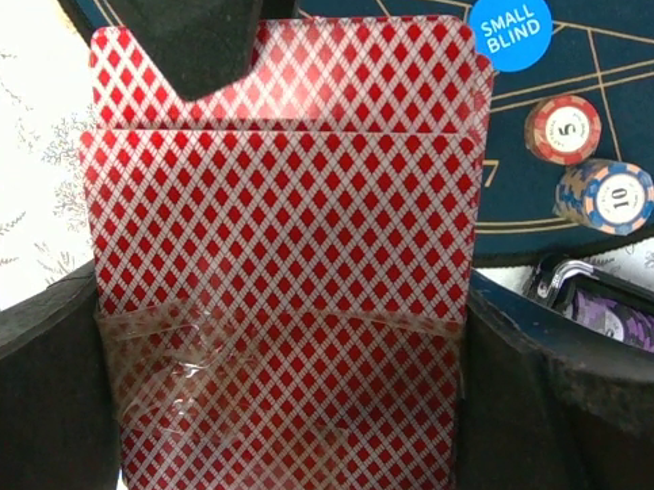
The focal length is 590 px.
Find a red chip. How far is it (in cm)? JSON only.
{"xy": [563, 122], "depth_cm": 33.9}
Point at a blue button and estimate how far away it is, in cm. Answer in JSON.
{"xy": [512, 20], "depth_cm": 33.9}
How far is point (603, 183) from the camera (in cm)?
32.3
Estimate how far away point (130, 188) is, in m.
0.097
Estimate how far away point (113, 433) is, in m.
0.110
